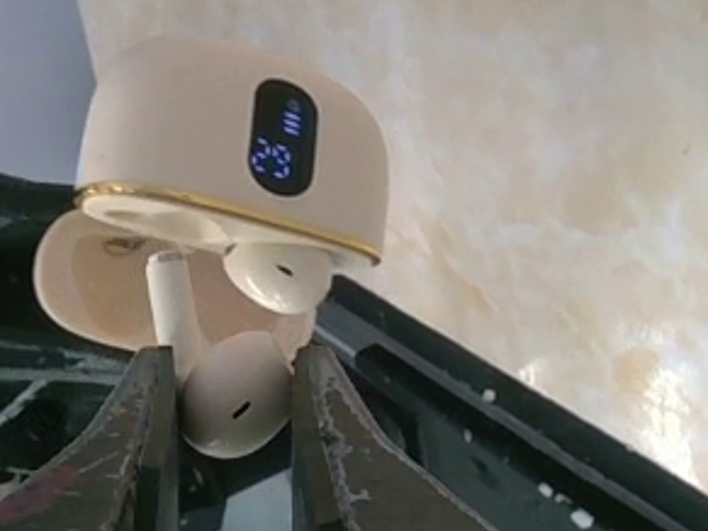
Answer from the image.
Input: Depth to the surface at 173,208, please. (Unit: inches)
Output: Somewhere near 6.0 inches.
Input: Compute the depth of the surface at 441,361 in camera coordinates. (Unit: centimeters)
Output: Close to 43.5 centimeters.
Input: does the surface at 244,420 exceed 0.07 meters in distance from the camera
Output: yes
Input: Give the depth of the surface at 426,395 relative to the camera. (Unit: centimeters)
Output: Around 46.0 centimeters.
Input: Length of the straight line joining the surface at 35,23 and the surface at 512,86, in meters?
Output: 0.486 meters or so.
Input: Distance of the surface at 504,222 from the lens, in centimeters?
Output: 36.0 centimeters from the camera.
